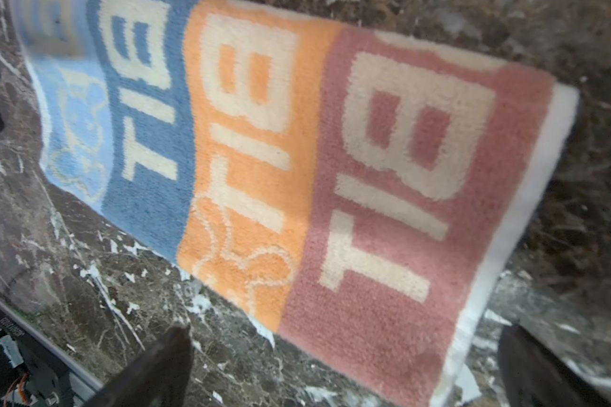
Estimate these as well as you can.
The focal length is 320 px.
Please check if the fingers are aligned to the towel @ (324,160) within 0.9 inches.
No

How far does the TCP still need to travel forward to reach the level of the towel @ (324,160)? Use a full sentence.
Ignoring sideways offset, the towel @ (324,160) is ahead of the fingertips along the approach axis by 1.6 inches.

